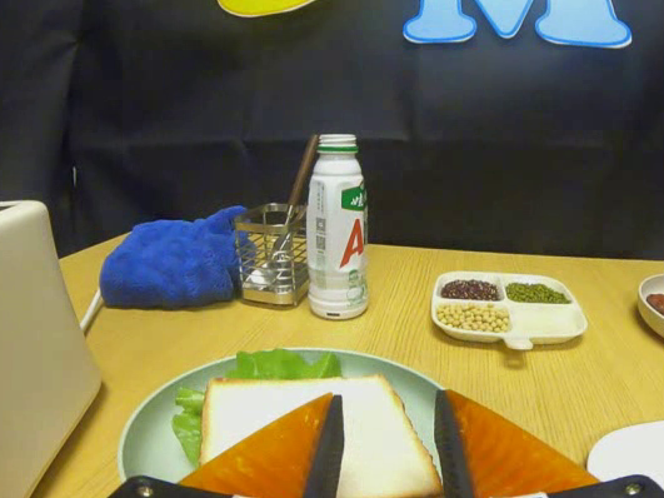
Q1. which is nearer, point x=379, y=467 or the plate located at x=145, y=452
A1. point x=379, y=467

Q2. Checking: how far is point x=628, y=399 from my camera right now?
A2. That's 23.8 cm.

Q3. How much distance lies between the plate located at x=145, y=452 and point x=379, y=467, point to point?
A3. Roughly 13.8 cm in a straight line.

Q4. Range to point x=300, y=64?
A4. Point x=300, y=64 sits about 63.1 cm away.

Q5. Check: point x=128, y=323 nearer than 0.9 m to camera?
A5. yep

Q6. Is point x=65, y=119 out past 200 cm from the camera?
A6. nope

